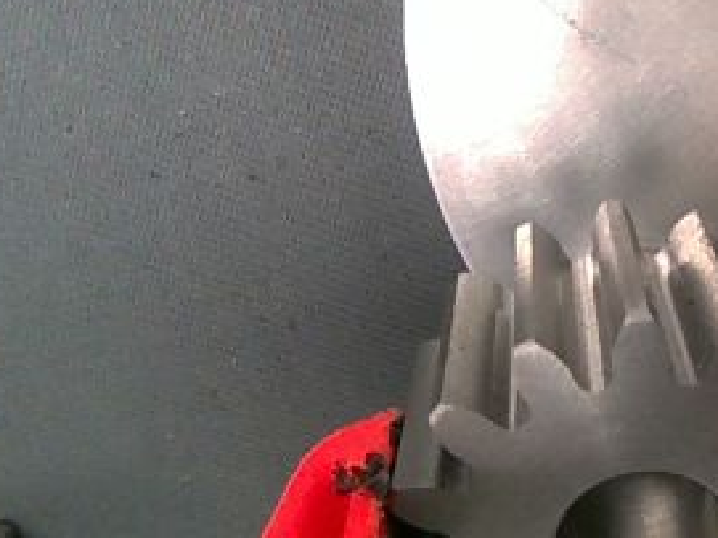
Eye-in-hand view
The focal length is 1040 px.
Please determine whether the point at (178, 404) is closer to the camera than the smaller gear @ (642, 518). No
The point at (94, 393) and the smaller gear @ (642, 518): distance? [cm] Just about 8.7 cm.
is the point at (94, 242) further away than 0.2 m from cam No
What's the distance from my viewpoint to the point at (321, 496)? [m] Estimated at 0.085 m.
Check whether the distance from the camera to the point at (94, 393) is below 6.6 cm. No
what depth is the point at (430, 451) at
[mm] The camera is 83 mm from the point at (430, 451).
